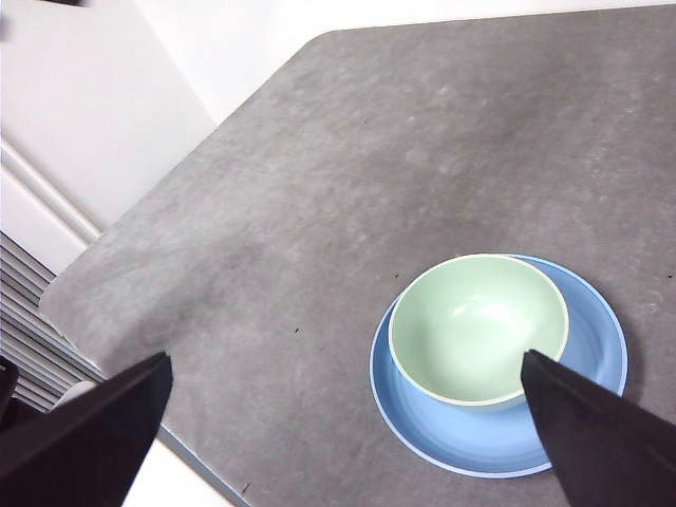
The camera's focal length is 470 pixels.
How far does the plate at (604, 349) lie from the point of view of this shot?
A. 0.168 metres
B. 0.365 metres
B
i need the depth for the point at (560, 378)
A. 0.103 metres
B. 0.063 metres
A
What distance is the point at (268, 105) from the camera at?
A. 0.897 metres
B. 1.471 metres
A
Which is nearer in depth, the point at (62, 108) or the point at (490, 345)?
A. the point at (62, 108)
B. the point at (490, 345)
B
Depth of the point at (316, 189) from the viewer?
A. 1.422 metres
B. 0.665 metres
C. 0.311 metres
B
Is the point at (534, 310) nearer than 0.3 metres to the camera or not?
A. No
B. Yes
A
